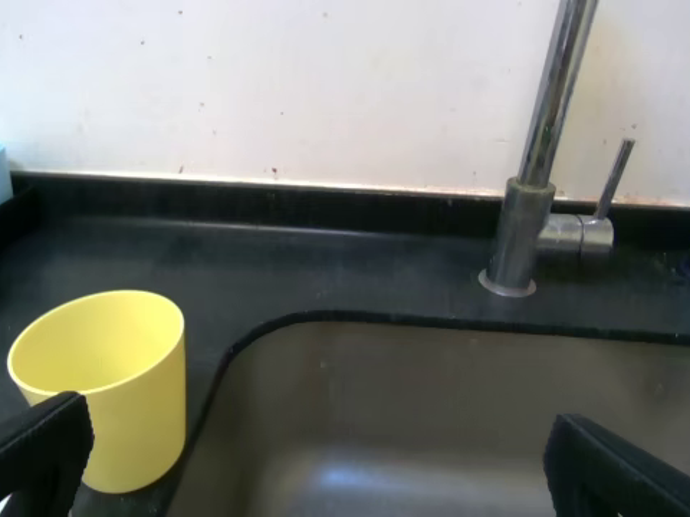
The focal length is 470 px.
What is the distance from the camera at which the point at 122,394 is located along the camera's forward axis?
19.2 cm

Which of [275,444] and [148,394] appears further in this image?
[275,444]

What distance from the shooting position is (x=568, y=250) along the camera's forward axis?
39.8 centimetres

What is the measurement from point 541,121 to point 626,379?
0.20 meters

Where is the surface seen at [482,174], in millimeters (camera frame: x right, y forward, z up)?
(138, 486, 85)

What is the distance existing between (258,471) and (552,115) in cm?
32.3

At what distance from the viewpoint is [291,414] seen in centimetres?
30.5

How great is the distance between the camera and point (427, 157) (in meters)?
0.48

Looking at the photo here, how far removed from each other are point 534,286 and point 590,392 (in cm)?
10.8

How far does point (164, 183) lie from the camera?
1.593 feet

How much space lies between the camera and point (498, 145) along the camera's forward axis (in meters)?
0.47

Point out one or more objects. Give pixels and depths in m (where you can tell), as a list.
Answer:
- yellow cup (107, 379)
- faucet (551, 144): 0.369 m

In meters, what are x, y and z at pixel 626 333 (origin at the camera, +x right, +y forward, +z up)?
(0.213, 0.368, -0.058)

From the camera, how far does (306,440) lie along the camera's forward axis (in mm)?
293

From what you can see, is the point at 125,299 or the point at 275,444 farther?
the point at 275,444

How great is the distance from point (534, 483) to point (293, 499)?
137mm

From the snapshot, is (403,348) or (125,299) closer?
(125,299)

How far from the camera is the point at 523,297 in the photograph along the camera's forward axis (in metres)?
0.40
